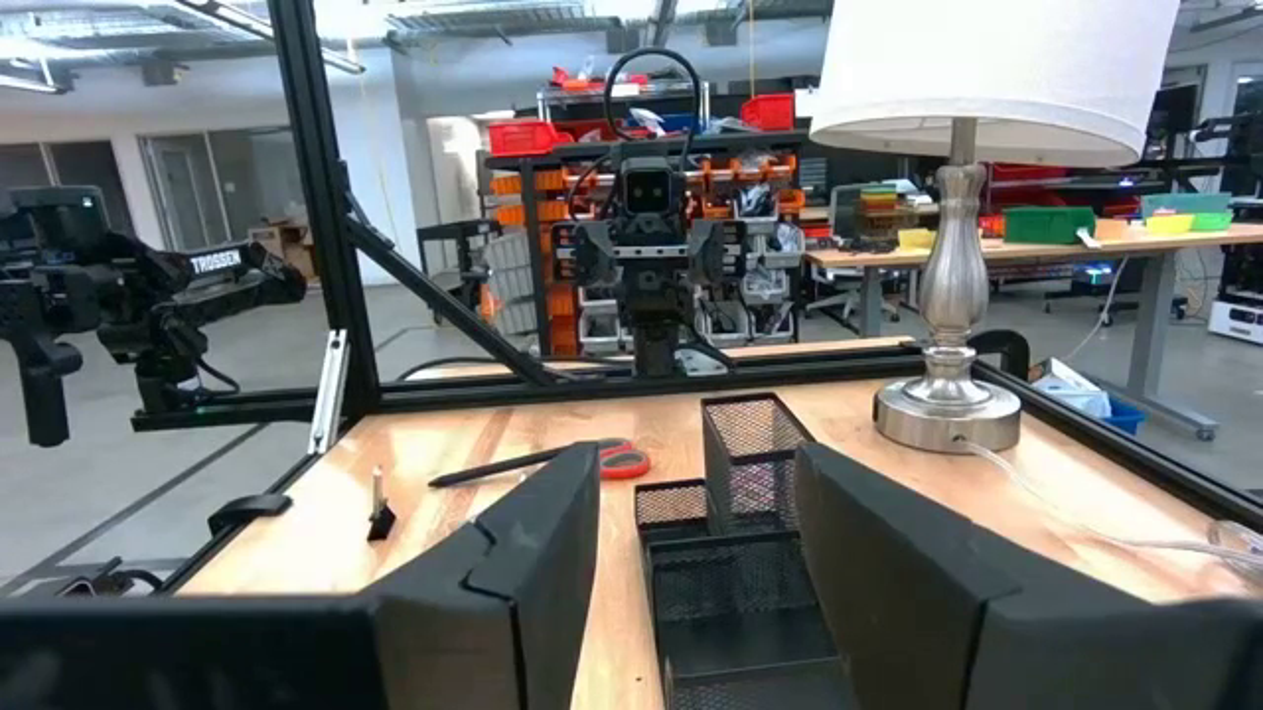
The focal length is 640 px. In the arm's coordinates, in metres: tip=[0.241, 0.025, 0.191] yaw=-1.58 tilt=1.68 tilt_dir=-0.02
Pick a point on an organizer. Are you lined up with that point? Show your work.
Organizer: at (741, 517)
Going straight down, the gripper lands: below the image
Offset right in the image ≈ 0.040 m
Offset up in the image ≈ 0.239 m
Image right, in the arm's axes = (cos(yaw), sin(yaw)) = (cos(-1.58), sin(-1.58)) = (-0.009, -1.000)
Image up, in the arm's axes = (-sin(yaw), cos(yaw)) = (1.000, -0.009)
Move = offset right · image right + offset up · image up = 0.040 · (-0.009, -1.000) + 0.239 · (1.000, -0.009) = (0.239, -0.042) m
Goal = tip + move = (0.241, 0.025) + (0.239, -0.042) = (0.480, -0.017) m
Distance to move = √(0.239² + (-0.042)²) = 0.243 m
Lined up (within 0.02 m)? 0.243 ≥ 0.02, so no
